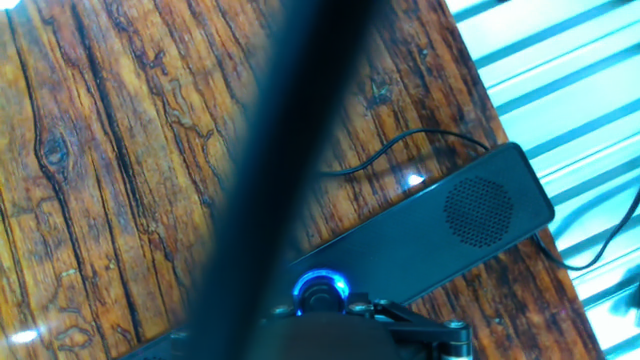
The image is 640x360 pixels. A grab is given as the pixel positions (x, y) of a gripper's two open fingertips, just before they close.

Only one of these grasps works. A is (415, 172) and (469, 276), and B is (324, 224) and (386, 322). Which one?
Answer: A

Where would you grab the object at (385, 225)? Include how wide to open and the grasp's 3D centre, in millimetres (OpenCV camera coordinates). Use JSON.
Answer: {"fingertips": [[394, 184], [454, 286]], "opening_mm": 80, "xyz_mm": [69, 33, 309]}

